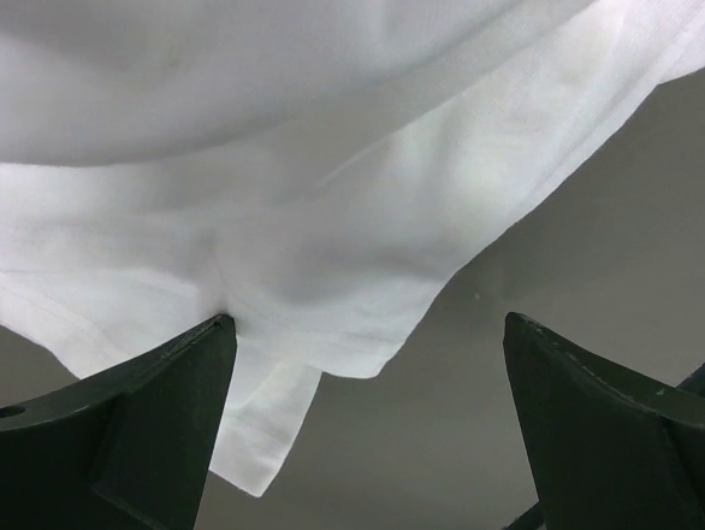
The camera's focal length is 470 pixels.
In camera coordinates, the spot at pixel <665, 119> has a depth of 12.0 centimetres.
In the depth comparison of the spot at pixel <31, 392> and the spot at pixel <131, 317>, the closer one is the spot at pixel <131, 317>.
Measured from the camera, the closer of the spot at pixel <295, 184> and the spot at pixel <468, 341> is the spot at pixel <295, 184>.
